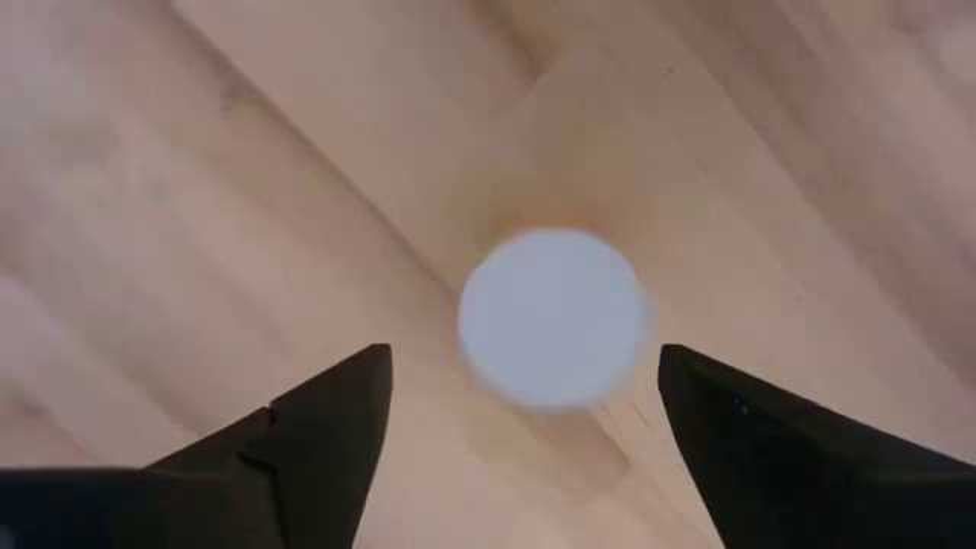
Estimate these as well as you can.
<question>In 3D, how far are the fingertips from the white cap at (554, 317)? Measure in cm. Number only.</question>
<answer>1</answer>
